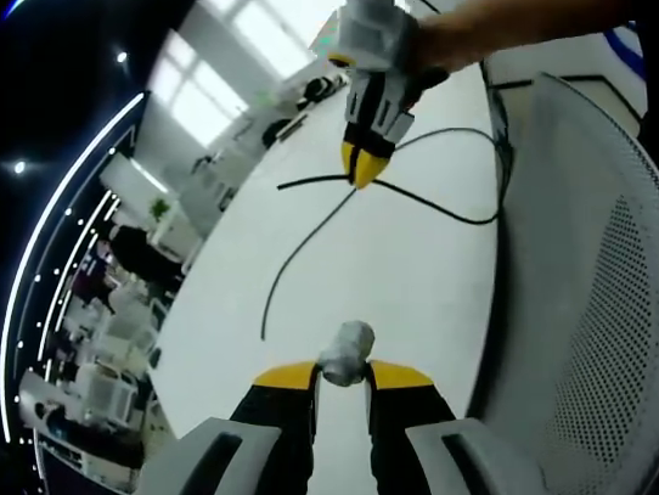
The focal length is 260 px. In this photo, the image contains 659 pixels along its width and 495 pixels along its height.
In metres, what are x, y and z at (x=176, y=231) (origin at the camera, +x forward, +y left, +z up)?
(2.668, 1.815, 0.184)

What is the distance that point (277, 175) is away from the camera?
3.339ft

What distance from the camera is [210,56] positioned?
85.01 inches

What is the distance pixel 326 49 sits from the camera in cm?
15.7

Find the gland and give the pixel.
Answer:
(347, 352)

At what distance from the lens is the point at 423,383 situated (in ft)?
0.270

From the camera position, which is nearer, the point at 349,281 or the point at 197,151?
the point at 349,281

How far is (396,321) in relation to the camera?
1.153 ft

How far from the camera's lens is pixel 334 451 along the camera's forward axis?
0.278 m

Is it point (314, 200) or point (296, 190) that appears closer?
point (314, 200)

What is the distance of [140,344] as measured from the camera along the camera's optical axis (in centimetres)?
189.3

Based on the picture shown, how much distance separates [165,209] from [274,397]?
3.704 meters

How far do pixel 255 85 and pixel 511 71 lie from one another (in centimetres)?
261.9

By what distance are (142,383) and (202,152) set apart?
136.48 inches

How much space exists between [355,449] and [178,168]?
16.925 feet

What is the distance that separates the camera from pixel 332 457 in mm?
273

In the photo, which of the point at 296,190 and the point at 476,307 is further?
the point at 296,190

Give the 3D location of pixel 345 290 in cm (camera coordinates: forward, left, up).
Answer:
(44.8, -2.9, -7.5)
